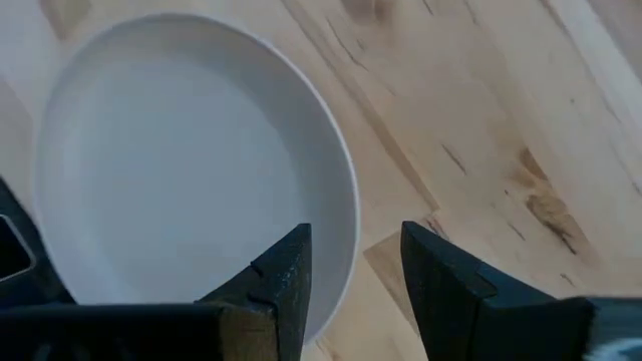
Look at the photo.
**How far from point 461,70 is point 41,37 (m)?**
0.236

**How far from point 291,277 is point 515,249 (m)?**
0.120

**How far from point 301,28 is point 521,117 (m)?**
0.105

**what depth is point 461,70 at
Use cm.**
13.9

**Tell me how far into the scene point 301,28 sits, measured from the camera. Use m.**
0.152

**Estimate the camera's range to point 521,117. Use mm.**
136

